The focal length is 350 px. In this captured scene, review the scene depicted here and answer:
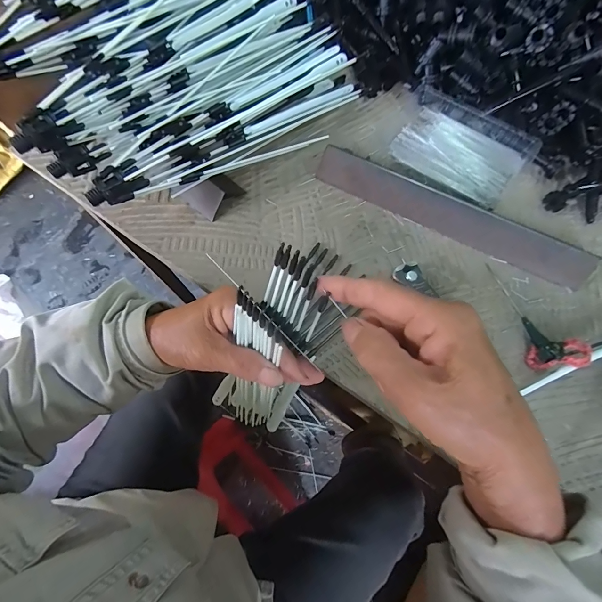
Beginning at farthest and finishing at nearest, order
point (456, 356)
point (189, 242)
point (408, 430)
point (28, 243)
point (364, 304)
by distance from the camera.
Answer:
point (28, 243), point (189, 242), point (408, 430), point (364, 304), point (456, 356)

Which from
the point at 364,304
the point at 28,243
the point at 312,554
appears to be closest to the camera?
the point at 364,304

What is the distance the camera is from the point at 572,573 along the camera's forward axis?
0.145 m

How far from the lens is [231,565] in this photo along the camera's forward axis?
37.4 centimetres

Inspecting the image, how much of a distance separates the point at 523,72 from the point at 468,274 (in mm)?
252

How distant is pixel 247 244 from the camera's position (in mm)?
354

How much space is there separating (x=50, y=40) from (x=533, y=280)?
49.8 centimetres

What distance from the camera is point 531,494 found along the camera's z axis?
15.1 centimetres

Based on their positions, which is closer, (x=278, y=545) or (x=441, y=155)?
(x=441, y=155)

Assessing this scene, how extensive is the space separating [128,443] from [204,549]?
17.6 cm

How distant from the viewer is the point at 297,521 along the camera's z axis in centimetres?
46.7

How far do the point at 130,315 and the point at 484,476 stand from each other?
24.8cm

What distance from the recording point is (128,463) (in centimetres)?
45.9

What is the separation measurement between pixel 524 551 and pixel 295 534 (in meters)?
0.363

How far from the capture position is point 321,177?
1.242ft

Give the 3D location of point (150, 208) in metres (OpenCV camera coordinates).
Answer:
(-0.158, -0.097, 0.368)

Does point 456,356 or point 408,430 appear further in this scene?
point 408,430

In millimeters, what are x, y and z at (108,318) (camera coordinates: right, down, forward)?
(-145, 13, 264)

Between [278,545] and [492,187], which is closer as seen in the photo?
[492,187]

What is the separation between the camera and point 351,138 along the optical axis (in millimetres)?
403

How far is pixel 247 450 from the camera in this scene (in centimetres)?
101.7

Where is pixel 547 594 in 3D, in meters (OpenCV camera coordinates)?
(0.106, 0.126, 0.151)

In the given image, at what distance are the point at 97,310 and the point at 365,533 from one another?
391 millimetres
